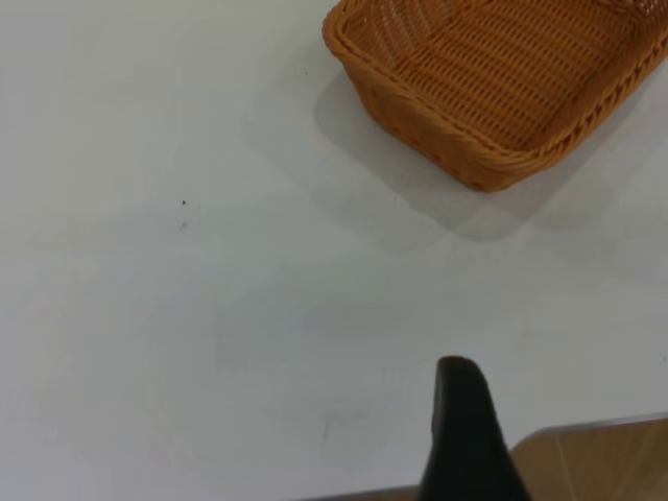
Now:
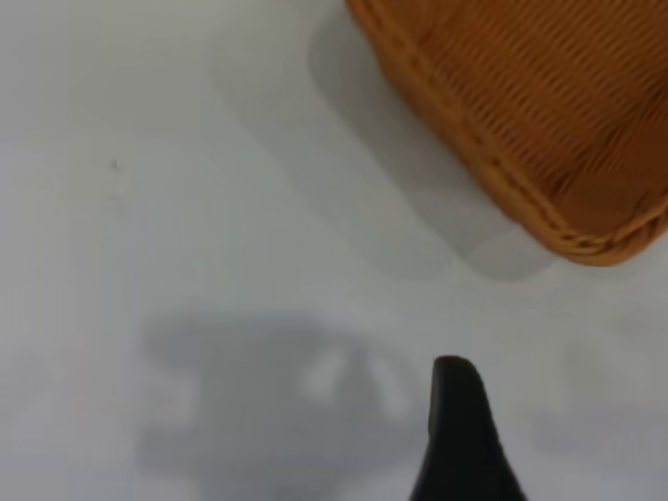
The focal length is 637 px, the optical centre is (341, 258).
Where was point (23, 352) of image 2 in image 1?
[124, 336]
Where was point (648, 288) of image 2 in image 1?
[607, 231]
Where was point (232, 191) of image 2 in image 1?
[269, 209]
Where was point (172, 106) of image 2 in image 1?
[221, 162]
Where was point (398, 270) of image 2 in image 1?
[402, 245]
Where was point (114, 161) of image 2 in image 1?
[182, 201]
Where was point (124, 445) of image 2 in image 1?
[204, 395]
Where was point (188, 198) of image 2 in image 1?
[237, 218]
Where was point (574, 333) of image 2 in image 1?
[554, 271]
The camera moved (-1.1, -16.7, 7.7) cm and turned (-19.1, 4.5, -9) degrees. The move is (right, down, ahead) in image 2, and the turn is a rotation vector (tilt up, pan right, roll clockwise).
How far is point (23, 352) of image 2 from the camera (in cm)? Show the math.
Match in image 1: (124, 336)
Lens distortion: small
Without the rotation = (124, 336) rotated by (19.1, -4.5, 9) degrees = (67, 79)
Shift in y = 79 - 352 = -273 px
Pixels from centre = 79 - 258 = -179 px
Depth = (focal length * move down - pixels from centre * move ahead) / shift = (637 * (-16.7) - (-179) * 7.7) / (-273) = (-10637.9 - (-1378.3)) / (-273) = -9259.6 / (-273) = 33.9 cm
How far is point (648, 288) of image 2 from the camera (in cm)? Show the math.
Match in image 1: (607, 231)
Lens distortion: small
Without the rotation = (607, 231) rotated by (19.1, -4.5, 9) degrees = (582, 53)
Shift in y = 53 - 288 = -235 px
Pixels from centre = 53 - 258 = -205 px
Depth = (focal length * move down - pixels from centre * move ahead) / shift = (637 * (-16.7) - (-205) * 7.7) / (-235) = (-10637.9 - (-1578.5)) / (-235) = -9059.4 / (-235) = 38.6 cm
